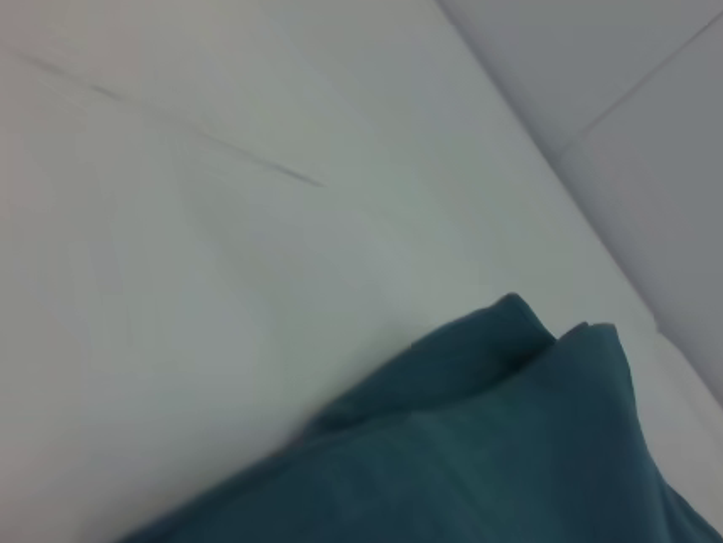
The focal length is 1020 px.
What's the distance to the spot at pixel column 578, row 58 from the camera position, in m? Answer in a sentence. The camera sees the spot at pixel column 578, row 58 at a depth of 0.921 meters.
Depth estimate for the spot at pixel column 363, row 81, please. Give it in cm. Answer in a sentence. The spot at pixel column 363, row 81 lies at roughly 64.6 centimeters from the camera.
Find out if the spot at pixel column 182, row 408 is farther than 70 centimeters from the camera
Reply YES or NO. NO
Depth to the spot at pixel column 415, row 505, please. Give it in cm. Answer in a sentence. From the viewpoint of this photo, the spot at pixel column 415, row 505 is 25.8 centimeters away.
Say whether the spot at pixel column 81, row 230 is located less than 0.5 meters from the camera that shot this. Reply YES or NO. YES
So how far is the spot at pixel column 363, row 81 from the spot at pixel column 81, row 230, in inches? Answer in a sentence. Between the spot at pixel column 363, row 81 and the spot at pixel column 81, row 230, the distance is 14.5 inches.
